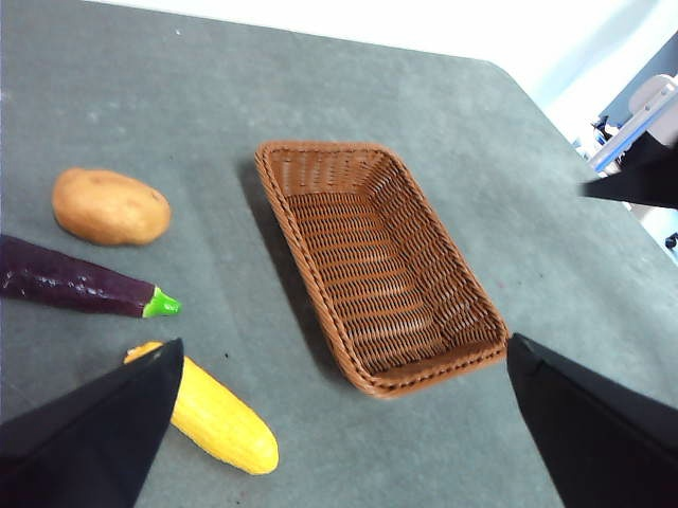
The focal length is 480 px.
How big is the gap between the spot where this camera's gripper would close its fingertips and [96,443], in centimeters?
6.3

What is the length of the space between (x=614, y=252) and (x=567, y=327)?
10.15 inches

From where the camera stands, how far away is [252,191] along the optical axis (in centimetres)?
55.3

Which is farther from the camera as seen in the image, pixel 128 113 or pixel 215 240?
pixel 128 113

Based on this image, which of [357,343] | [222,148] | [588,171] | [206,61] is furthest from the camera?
[588,171]

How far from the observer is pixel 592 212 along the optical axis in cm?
86.6

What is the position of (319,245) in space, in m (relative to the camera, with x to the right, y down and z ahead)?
(-0.031, -0.011, 0.533)

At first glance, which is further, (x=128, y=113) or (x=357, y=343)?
(x=128, y=113)

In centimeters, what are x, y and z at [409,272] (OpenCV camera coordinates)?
(7.2, 2.0, 55.9)

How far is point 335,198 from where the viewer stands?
592 mm

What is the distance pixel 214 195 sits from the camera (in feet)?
1.72

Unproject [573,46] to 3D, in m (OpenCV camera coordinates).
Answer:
(0.567, -0.525, 1.213)

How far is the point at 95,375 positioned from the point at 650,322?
738 millimetres

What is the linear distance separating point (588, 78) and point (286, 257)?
4.128 ft

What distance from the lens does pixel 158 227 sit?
0.43 m

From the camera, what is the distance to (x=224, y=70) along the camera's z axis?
66.6cm

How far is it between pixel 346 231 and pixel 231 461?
0.29 meters

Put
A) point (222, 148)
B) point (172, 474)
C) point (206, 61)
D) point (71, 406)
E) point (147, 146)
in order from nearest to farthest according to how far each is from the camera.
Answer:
point (71, 406)
point (172, 474)
point (147, 146)
point (222, 148)
point (206, 61)

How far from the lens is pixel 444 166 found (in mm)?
753

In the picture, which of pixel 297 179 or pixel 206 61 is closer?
pixel 297 179

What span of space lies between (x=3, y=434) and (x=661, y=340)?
0.82 meters

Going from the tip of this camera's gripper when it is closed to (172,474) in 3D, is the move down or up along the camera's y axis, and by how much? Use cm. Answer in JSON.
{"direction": "down", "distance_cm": 13.0}

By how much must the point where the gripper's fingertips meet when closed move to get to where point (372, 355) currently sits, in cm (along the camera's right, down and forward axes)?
(2.5, 7.1, 33.7)

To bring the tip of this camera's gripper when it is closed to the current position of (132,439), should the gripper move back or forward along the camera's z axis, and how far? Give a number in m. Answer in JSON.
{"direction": "back", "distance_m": 0.028}

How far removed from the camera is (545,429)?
0.369ft

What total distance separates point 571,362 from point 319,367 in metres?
0.35

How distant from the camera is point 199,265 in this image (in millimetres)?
461
